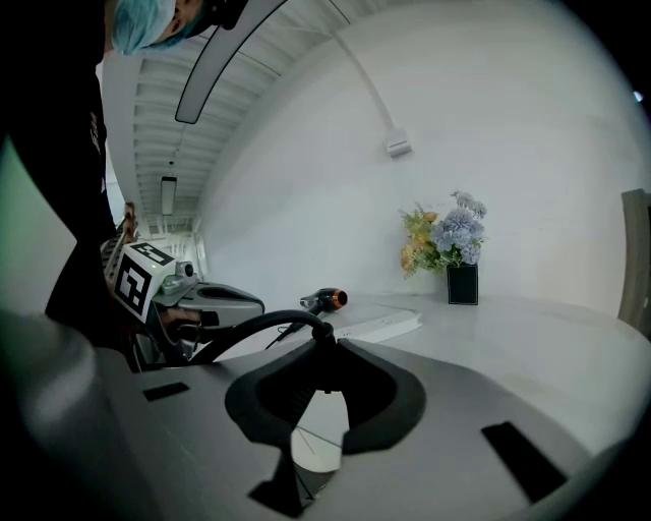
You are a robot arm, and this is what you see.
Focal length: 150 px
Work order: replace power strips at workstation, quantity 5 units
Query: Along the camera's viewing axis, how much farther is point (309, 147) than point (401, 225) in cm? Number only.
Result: 19.1
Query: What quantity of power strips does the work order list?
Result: 5 units
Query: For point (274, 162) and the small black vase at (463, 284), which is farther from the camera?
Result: point (274, 162)
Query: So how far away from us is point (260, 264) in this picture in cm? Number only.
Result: 116.3
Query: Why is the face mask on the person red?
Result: The face mask is actually light blue, not red.
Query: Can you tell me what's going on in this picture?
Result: A fisheye view shows a white tabletop with a vase of flowers, a dark hair dryer and a power strip, while a person in a blue face mask stands at the left beside a cube with black-and-white markers.
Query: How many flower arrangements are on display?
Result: There is one flower arrangement.
